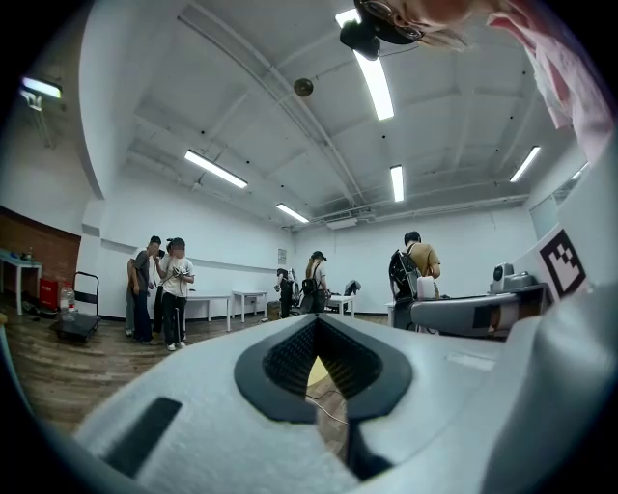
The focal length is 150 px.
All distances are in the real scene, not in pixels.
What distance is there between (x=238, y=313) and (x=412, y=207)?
225.54 inches

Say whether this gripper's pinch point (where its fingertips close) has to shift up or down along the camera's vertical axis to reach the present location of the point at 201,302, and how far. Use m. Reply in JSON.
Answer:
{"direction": "down", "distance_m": 1.263}

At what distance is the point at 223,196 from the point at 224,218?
59.4 centimetres

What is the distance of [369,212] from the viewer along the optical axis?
3.864 metres

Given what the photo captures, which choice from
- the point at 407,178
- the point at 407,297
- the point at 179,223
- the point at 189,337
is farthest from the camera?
the point at 407,178

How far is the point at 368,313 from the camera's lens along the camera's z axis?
381.2 centimetres

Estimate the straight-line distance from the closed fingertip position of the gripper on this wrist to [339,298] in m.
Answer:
2.754

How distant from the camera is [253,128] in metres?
1.935

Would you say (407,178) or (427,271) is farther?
(407,178)

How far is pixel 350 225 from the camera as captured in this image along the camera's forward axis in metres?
4.457

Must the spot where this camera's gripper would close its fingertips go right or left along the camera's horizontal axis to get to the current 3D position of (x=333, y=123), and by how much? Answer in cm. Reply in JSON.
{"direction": "right", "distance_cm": 35.8}

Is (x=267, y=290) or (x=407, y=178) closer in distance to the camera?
(x=407, y=178)

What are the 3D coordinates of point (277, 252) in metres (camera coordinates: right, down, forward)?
(-1.175, 0.251, 4.987)

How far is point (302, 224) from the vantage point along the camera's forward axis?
16.698 feet

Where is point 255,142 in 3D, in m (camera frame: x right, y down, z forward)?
(-1.003, -1.847, 2.206)

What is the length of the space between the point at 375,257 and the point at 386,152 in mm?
2777

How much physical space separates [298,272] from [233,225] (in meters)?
2.781

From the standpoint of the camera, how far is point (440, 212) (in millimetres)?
3268

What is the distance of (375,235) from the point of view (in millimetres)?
4231

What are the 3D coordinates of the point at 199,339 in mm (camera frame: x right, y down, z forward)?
(-1855, 1564, 1817)

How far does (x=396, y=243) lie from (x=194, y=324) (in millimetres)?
5411

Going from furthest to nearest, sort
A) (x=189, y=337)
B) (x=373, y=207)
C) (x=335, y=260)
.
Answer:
(x=335, y=260)
(x=373, y=207)
(x=189, y=337)

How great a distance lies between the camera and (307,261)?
521.0 centimetres

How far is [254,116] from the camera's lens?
1724mm

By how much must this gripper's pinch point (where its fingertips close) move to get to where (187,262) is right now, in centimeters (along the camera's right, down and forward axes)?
(-185.4, 21.4, 168.4)

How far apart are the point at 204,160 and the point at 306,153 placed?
5.870 feet
